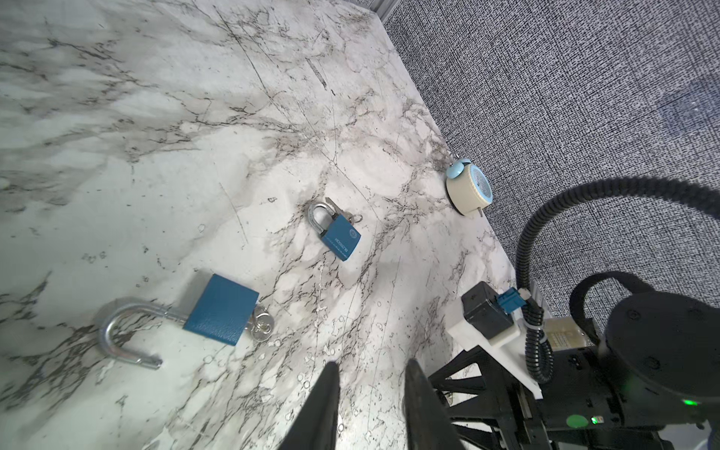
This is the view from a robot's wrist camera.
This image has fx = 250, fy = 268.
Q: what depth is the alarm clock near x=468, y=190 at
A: I'd estimate 0.451 m.
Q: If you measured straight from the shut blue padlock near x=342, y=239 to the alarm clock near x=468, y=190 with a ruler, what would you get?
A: My estimate is 0.288 m.
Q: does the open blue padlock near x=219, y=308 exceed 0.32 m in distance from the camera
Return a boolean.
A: False
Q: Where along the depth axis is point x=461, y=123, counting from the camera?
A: About 0.599 m from the camera.
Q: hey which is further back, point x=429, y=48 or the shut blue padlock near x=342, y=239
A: I think point x=429, y=48.
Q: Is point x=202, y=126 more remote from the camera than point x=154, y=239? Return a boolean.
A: True
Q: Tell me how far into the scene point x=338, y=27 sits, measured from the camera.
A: Point x=338, y=27 sits about 0.424 m away.
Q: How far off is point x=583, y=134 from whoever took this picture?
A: Roughly 0.487 m.
